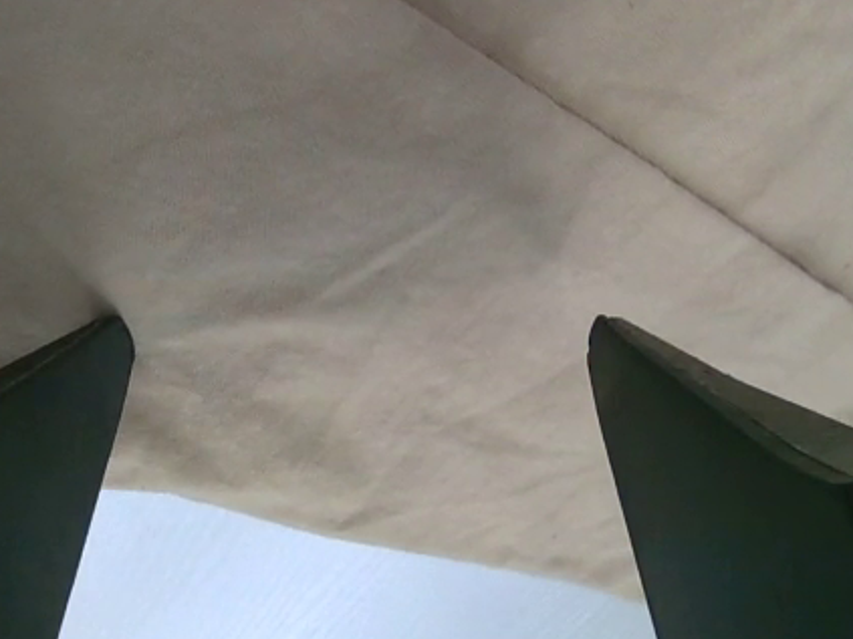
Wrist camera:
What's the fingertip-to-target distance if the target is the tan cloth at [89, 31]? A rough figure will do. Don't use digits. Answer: Seven centimetres
